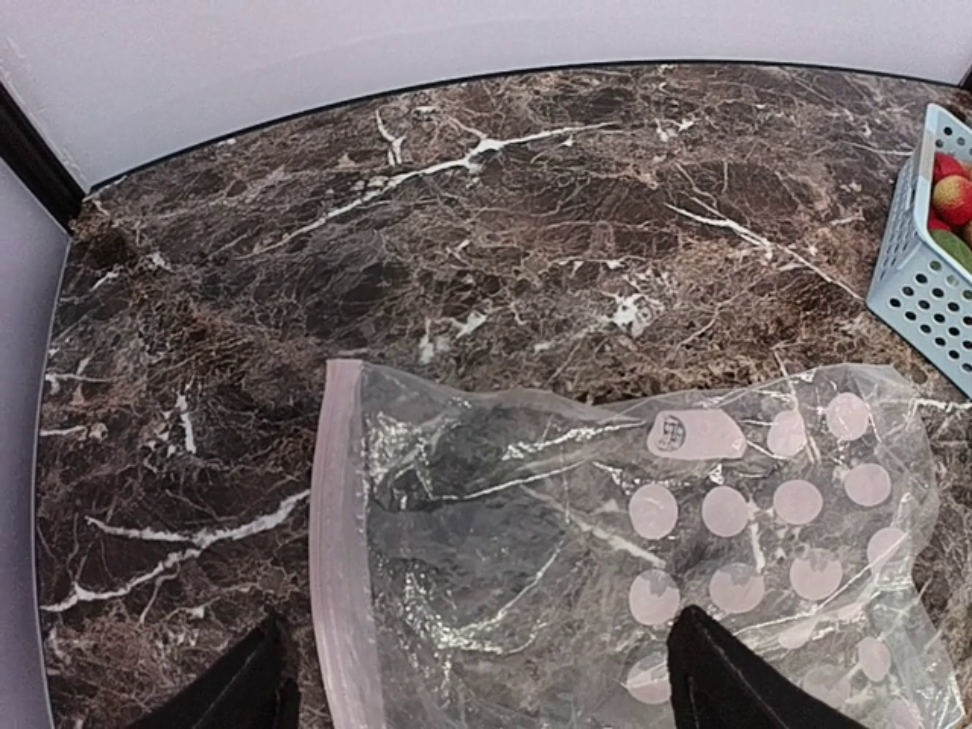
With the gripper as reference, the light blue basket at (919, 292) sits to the right.
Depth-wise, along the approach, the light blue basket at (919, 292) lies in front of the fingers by 17.8 centimetres.
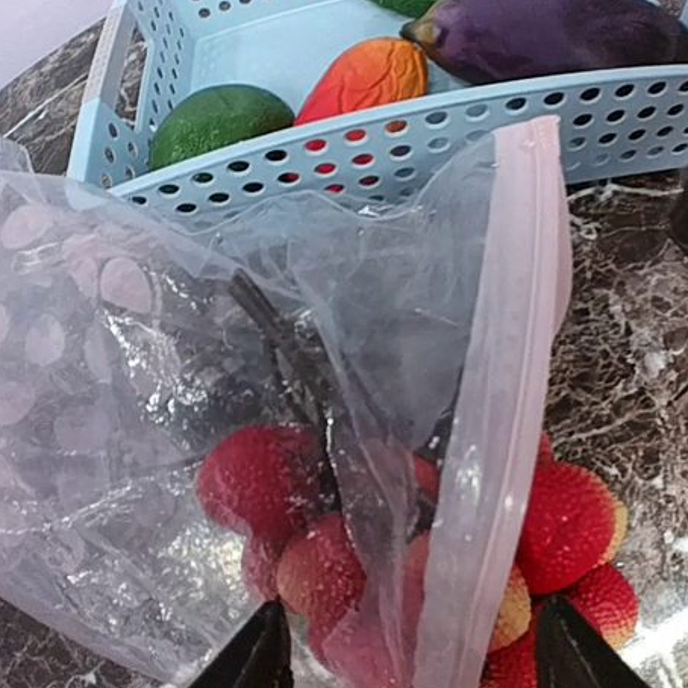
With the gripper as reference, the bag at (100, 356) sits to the left.
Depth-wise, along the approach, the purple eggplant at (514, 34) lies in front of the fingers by 17.7 centimetres.
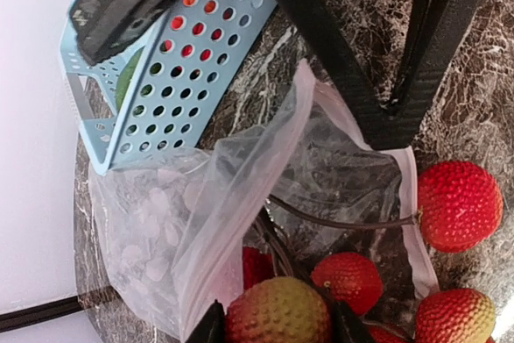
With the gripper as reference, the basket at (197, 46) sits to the left.
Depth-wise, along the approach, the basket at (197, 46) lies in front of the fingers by 11.6 centimetres.
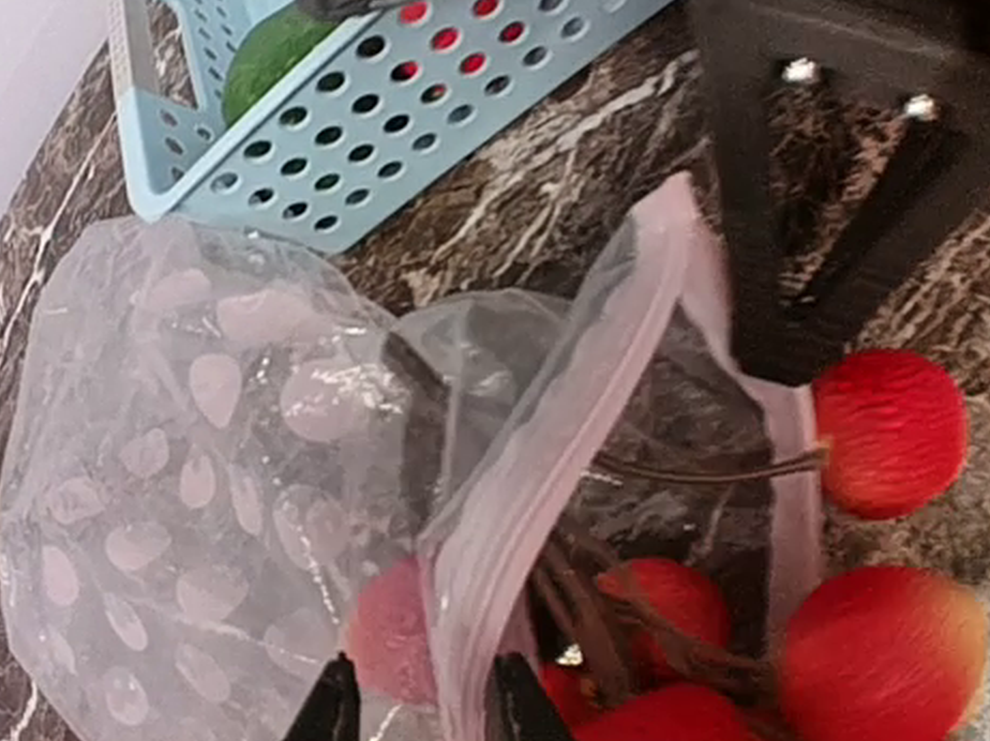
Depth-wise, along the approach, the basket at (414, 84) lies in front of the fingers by 14.6 centimetres.
